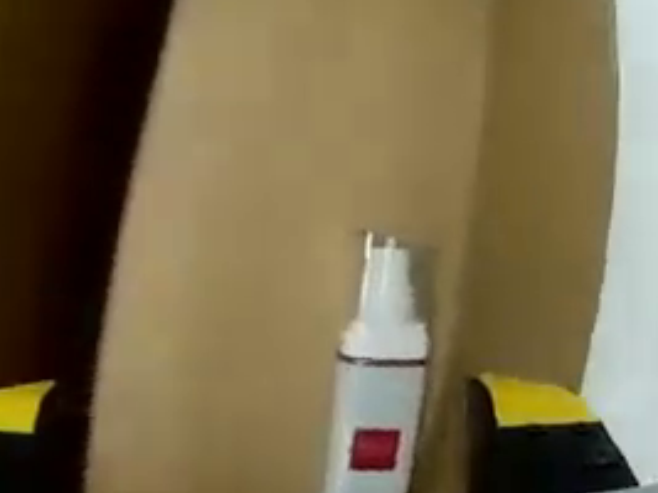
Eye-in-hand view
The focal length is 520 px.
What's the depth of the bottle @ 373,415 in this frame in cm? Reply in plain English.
From where the picture was taken, the bottle @ 373,415 is about 15.8 centimetres away.
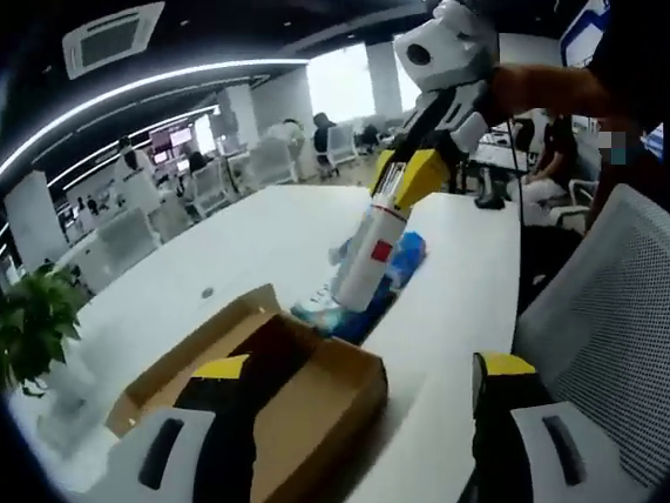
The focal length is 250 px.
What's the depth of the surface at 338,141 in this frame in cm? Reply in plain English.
From where the picture was taken, the surface at 338,141 is about 407.8 centimetres away.
